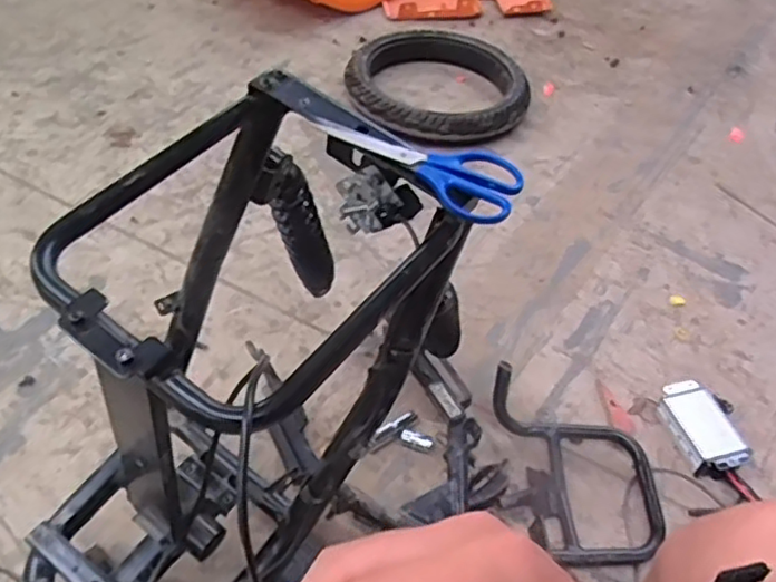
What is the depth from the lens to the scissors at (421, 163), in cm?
53.6
